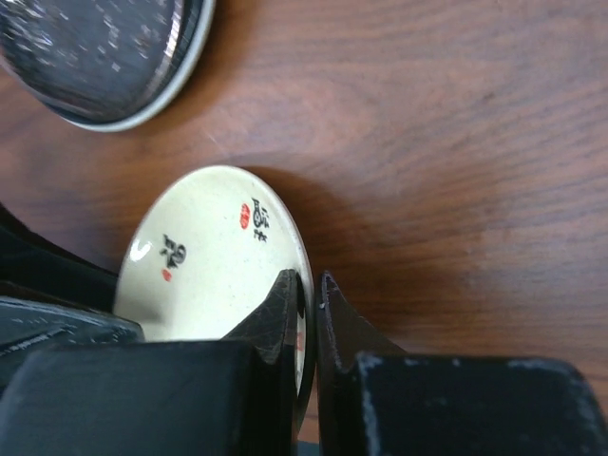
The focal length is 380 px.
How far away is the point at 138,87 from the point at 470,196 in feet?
0.513

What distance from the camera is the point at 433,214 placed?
0.510ft

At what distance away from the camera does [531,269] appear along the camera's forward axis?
0.145 meters

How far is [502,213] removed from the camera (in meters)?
0.145

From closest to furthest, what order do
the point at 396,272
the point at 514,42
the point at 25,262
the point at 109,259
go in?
the point at 514,42, the point at 396,272, the point at 25,262, the point at 109,259

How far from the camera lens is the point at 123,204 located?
22.7cm

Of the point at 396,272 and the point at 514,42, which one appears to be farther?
the point at 396,272

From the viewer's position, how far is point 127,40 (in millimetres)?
176

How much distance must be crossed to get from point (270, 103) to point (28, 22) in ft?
0.467

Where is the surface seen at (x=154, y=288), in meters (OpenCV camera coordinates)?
(-0.091, 0.032, 0.216)

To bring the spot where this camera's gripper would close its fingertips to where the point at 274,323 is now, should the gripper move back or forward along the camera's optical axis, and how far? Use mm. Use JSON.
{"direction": "back", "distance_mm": 58}

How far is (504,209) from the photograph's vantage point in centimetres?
14.4

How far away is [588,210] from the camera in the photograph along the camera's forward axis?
0.134 meters

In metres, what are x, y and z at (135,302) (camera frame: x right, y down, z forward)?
(-0.103, 0.040, 0.218)

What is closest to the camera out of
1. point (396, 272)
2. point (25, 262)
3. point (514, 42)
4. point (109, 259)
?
point (514, 42)

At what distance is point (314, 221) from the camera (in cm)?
17.8

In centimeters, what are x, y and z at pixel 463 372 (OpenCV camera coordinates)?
(1.3, 1.2, 3.2)

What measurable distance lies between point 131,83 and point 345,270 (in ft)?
0.443

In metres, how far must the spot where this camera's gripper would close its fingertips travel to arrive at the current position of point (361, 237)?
0.036

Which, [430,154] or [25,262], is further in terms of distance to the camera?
[25,262]

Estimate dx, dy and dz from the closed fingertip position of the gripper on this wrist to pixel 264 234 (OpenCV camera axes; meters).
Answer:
(-0.020, -0.018, 0.022)

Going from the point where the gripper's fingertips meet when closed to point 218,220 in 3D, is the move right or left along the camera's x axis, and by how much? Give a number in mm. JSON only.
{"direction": "left", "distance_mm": 45}

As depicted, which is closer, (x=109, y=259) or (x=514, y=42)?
(x=514, y=42)

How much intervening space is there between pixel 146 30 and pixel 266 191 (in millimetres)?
95

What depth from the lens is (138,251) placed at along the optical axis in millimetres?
215

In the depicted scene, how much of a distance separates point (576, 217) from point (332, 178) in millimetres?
96

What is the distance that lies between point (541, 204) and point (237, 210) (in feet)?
0.424
